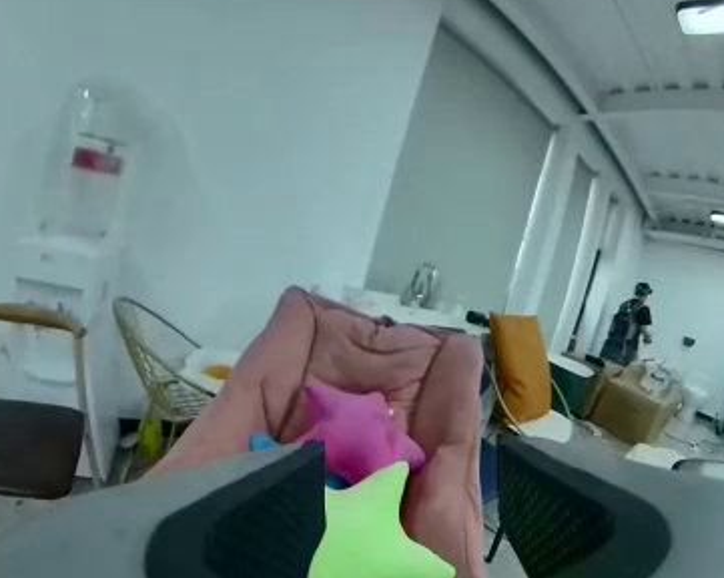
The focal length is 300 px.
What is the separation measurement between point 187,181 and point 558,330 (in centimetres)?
333.0

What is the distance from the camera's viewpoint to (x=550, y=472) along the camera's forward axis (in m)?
0.06

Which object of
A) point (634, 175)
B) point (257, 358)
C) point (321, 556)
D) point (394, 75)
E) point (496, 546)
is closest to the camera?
point (321, 556)

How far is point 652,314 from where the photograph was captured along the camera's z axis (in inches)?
130.99

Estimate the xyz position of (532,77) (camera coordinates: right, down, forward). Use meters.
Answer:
(1.168, -1.535, 1.698)

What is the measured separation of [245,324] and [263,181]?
0.59m

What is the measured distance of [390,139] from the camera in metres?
1.37

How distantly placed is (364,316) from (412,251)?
2.889 feet

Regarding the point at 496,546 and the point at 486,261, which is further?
the point at 486,261

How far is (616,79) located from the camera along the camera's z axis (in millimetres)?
1574

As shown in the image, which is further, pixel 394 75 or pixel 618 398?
pixel 618 398

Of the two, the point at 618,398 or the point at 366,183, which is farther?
the point at 618,398

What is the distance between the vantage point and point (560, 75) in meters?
1.66

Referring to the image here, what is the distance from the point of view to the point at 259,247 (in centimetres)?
122.6

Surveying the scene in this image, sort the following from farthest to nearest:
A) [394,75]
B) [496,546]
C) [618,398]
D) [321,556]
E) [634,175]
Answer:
[634,175] > [618,398] > [394,75] > [496,546] > [321,556]

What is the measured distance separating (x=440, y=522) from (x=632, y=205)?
4545mm

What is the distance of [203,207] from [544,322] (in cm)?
291.4

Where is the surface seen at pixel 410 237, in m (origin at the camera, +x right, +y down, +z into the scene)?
(0.270, -0.291, 1.686)

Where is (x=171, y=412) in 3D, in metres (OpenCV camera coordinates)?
(-0.576, 0.361, 0.813)

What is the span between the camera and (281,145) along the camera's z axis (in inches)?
45.75

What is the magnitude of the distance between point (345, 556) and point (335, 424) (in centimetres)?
28.2

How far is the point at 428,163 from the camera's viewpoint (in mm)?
1628

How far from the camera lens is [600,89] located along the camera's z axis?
1.78 meters
